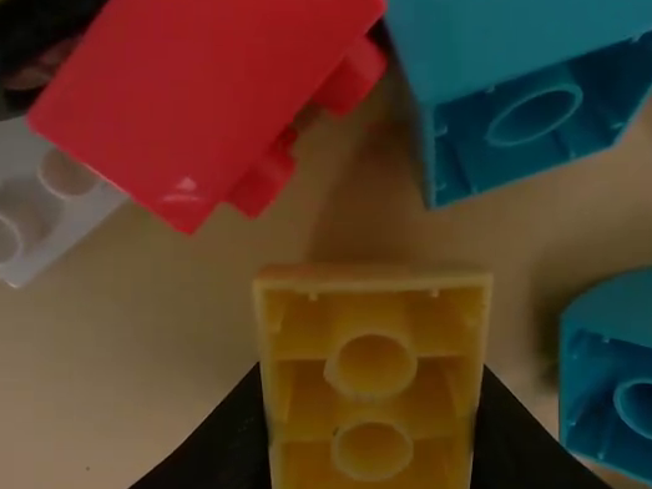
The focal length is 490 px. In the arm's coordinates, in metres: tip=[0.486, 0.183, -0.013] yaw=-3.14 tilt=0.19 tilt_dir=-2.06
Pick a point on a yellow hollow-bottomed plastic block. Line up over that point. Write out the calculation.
Yellow hollow-bottomed plastic block: at (370, 401)
Spot straight below the gripper: (366, 383)
Gap right in the image ≈ -0.001 m
Gap up in the image ≈ 0.010 m (as if seen from straight overhead; perspective puts the point's pixel below the landing spot)
Image right, in the arm's axes = (cos(yaw), sin(yaw)) = (cos(-3.14), sin(-3.14)) = (-1.000, -0.002)
Image up, in the arm's axes = (-sin(yaw), cos(yaw)) = (0.002, -1.000)
Move = gap right * image right + gap up * image up = -0.001 * (-1.000, -0.002) + 0.010 * (0.002, -1.000) = (0.001, -0.010) m
New position = tip + move = (0.486, 0.183) + (0.001, -0.010) = (0.487, 0.173) m
Distance to move = sqrt(0.001^2 + (-0.010)^2) = 0.010 m
Lined up to begin with (within 0.02 m)? 0.010 < 0.02, so yes
